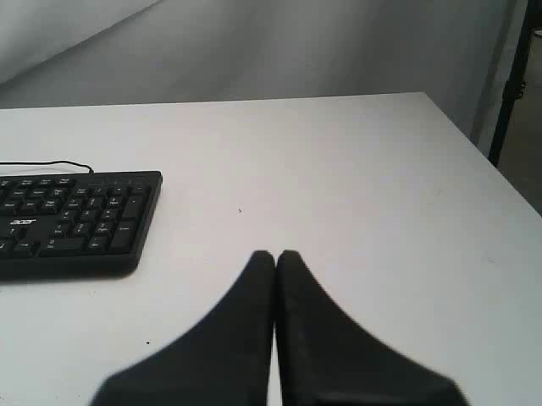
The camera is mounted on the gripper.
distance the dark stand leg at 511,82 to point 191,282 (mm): 907
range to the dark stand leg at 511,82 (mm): 948
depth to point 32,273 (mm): 355
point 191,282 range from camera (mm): 356
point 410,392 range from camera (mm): 51
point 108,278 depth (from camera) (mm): 361
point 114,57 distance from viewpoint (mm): 861
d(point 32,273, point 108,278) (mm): 62
